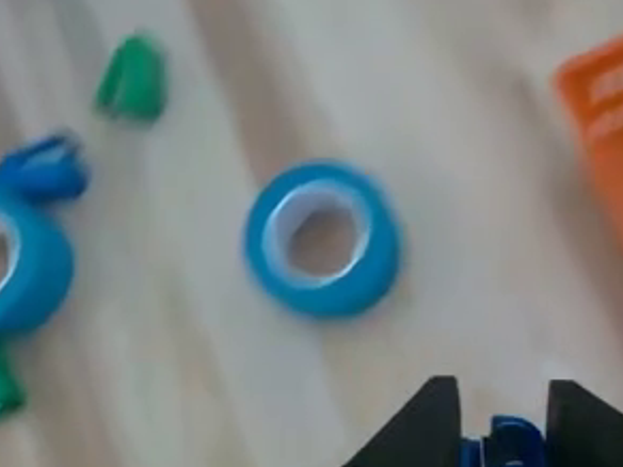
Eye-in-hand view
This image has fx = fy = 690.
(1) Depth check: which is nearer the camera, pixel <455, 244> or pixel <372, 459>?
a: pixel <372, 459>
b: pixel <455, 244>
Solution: a
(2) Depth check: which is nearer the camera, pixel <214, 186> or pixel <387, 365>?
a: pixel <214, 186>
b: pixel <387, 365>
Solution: b
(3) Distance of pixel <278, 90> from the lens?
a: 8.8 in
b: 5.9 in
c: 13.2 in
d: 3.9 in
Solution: c
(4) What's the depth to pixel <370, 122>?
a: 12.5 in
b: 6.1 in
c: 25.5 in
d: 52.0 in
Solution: a
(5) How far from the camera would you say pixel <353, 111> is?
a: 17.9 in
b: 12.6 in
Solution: b
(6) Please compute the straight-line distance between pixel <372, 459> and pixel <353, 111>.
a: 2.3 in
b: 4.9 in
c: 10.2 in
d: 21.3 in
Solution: c
